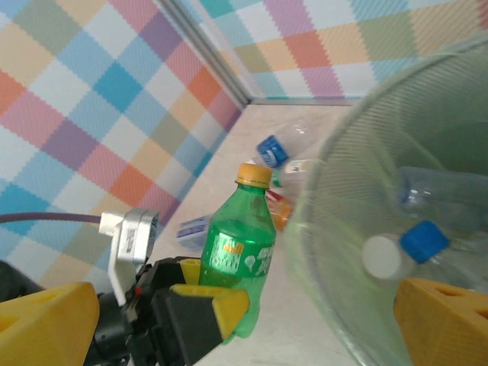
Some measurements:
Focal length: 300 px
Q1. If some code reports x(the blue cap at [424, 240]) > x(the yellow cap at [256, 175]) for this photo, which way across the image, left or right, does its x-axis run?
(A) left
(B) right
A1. (B) right

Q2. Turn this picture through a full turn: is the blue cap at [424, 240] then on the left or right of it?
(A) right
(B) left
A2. (A) right

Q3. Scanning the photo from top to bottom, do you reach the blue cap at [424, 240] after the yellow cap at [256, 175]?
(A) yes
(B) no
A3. (A) yes

